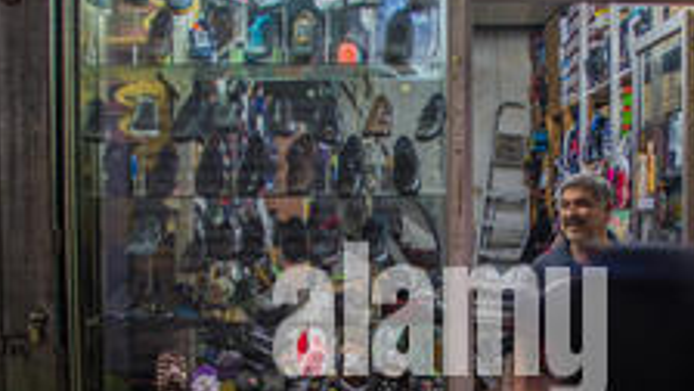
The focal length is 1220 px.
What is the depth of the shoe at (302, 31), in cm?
618.8
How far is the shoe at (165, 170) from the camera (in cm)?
608.8
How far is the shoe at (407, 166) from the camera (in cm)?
607.4
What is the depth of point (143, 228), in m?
6.051
